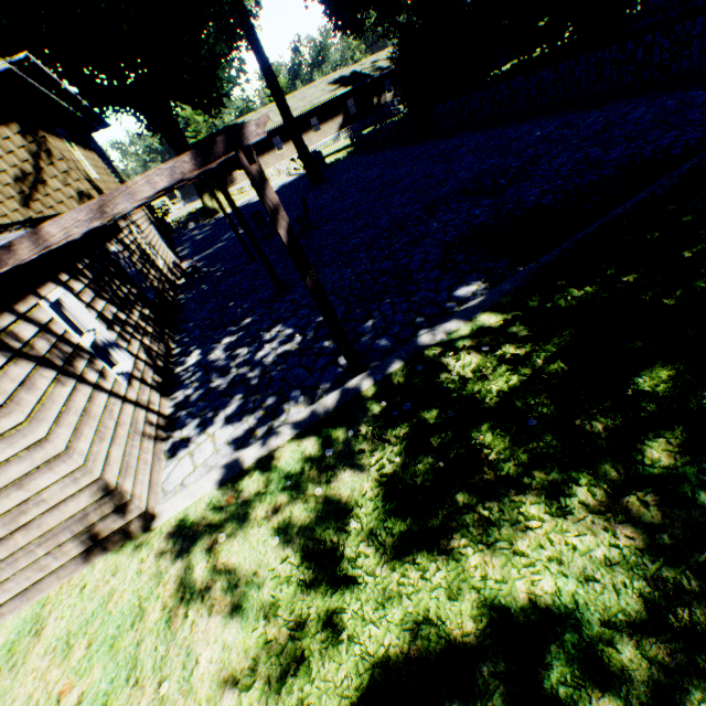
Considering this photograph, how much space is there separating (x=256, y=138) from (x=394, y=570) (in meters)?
4.10

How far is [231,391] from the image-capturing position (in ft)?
20.2

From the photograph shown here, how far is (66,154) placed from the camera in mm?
10602

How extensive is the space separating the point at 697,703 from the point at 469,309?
409 cm

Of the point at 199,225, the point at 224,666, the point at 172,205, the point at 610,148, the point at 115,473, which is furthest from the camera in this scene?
the point at 172,205

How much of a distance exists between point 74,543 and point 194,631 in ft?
6.73

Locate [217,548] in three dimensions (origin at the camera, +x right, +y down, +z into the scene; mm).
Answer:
(-1409, 2041, 3680)

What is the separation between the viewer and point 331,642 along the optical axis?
103 inches

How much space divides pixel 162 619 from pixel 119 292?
682 centimetres

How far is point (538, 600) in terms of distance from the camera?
2.33 meters

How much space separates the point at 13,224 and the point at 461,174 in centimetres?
1074

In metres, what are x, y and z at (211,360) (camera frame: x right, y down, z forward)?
(-3.02, 0.15, 7.53)

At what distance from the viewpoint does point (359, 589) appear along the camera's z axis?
2764 millimetres

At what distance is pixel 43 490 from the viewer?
3.68 m

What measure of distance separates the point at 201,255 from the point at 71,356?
1566 centimetres

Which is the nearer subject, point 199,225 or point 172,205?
point 199,225

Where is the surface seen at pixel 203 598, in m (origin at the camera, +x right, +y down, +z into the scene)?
(-1.40, 2.30, 3.31)

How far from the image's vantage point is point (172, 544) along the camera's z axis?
3.97 m

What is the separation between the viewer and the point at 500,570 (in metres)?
2.54

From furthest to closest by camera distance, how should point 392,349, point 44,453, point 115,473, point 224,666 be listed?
point 392,349
point 115,473
point 44,453
point 224,666

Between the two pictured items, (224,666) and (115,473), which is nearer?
(224,666)

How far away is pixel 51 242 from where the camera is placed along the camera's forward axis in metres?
3.15

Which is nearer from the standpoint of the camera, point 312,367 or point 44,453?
point 44,453
